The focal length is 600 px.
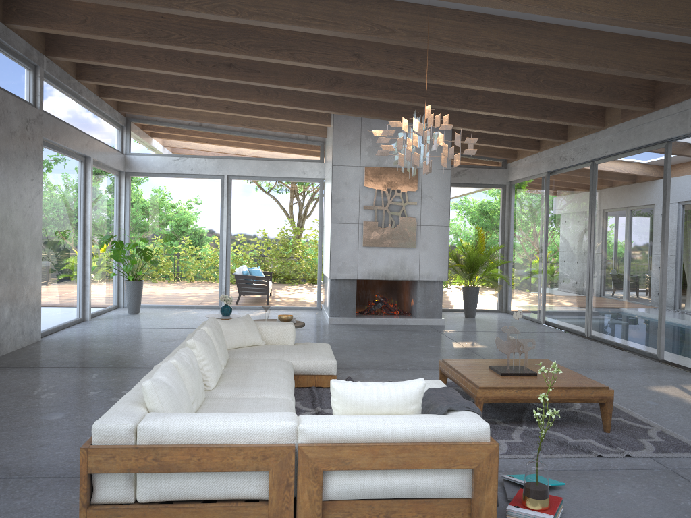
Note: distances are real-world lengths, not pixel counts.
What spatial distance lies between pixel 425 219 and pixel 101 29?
571 centimetres

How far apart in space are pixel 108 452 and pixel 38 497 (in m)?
0.77

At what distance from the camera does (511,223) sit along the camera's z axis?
12.4m

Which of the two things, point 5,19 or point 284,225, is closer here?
point 5,19

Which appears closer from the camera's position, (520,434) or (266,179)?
(520,434)

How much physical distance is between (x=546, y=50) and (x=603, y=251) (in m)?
3.89

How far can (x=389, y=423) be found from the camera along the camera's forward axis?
2.90 metres

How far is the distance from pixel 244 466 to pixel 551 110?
24.2 feet

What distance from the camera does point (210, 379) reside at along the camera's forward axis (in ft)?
14.0

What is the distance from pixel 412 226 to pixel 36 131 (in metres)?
5.78

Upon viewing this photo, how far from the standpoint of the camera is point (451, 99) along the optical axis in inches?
331

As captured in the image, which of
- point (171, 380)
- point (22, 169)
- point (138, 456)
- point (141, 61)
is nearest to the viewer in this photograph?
point (138, 456)

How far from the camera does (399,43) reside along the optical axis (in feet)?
19.8

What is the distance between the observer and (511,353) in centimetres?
773

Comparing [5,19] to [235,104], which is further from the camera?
[235,104]

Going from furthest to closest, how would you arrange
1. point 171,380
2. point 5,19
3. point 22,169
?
1. point 22,169
2. point 5,19
3. point 171,380

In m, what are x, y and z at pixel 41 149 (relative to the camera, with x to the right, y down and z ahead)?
(-3.96, -1.43, 7.80)

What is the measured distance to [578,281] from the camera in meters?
9.65

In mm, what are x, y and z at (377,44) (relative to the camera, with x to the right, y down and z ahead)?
(381, -2546, 7110)

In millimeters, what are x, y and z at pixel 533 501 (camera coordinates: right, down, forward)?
(929, 1200, 2960)

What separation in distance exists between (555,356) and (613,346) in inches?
54.6

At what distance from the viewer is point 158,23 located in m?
6.87

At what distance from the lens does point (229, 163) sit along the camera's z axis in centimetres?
1195
